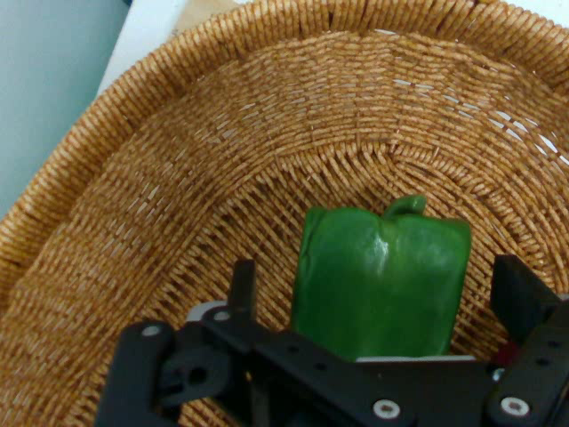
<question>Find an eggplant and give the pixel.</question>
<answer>No eggplant in view.</answer>
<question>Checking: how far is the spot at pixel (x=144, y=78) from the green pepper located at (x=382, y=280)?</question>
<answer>113 mm.</answer>
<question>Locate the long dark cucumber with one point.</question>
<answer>Can't see any long dark cucumber.</answer>
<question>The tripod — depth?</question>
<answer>Not found.</answer>
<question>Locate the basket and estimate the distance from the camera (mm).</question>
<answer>(x=177, y=177), 245 mm</answer>
